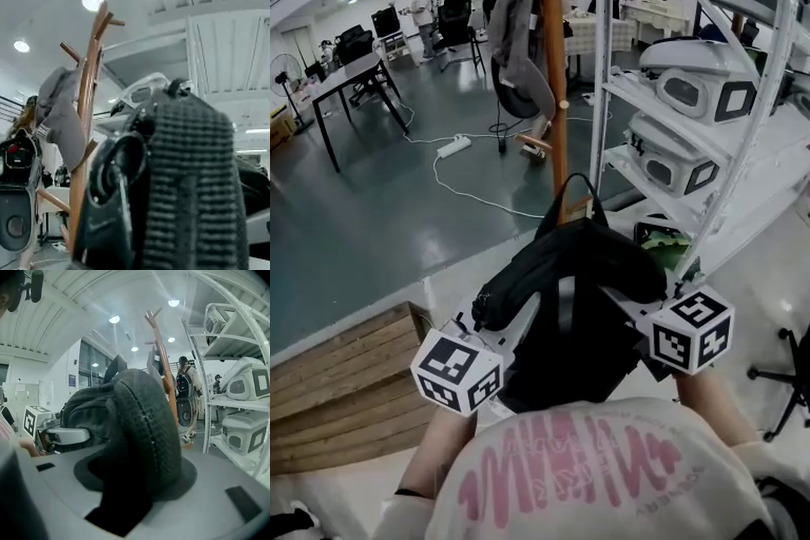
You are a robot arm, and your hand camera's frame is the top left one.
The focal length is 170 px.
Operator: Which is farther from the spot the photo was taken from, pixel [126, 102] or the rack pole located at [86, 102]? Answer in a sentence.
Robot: Between the rack pole located at [86, 102] and pixel [126, 102], the one that lies farther from the camera is pixel [126, 102].
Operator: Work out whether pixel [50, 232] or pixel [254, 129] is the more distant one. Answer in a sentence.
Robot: Comparing pixel [50, 232] with pixel [254, 129], the object at greater depth is pixel [254, 129].
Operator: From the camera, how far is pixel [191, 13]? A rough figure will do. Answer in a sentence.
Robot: The distance from the camera to pixel [191, 13] is 1.6 meters.
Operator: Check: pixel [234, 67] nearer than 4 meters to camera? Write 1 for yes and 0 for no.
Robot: 1
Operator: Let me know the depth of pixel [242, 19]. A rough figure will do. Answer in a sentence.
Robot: The distance between the lens and pixel [242, 19] is 1.6 meters.
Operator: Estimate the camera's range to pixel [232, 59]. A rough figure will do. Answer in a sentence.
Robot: From the viewpoint of this photo, pixel [232, 59] is 2.3 meters away.
